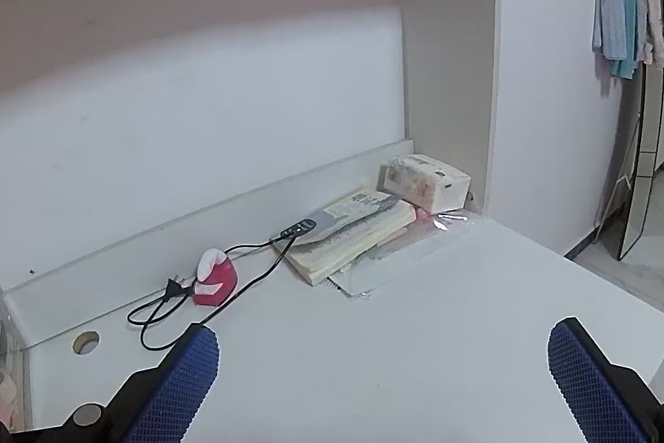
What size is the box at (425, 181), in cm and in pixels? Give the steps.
Actual span ~ 15.0 cm
Endpoints: (389, 163), (465, 201)
Span in the image = sqrt((465 - 389)**2 + (201 - 163)**2) = 85 px
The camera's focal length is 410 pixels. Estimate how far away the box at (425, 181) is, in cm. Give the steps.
Distance = focal length * actual span / span in the image = 410 * 15.0 / 85 = 72.4 cm
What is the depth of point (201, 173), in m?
0.576
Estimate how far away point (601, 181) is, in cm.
166.6
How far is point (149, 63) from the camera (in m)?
0.462
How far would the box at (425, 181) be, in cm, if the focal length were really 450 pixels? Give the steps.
Distance = focal length * actual span / span in the image = 450 * 15.0 / 85 = 79.4 cm
